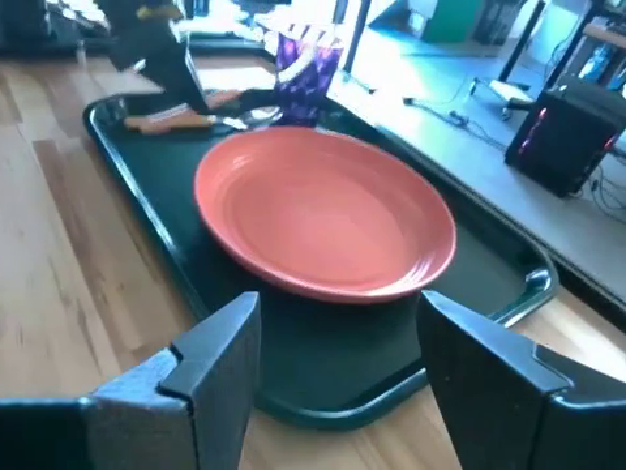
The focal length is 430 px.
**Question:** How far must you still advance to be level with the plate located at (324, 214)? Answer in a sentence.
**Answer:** Depth-wise, along the approach, the plate located at (324, 214) lies in front of the fingers by 31.5 centimetres.

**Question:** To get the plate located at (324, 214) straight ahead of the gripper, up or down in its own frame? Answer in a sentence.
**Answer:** To aim directly at the plate located at (324, 214), the end effector must shift, in its own frame, down.

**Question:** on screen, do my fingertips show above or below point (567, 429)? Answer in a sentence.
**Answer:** The fingertips appear above point (567, 429) in the photo.

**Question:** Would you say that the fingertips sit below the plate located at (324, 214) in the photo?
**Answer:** Yes.

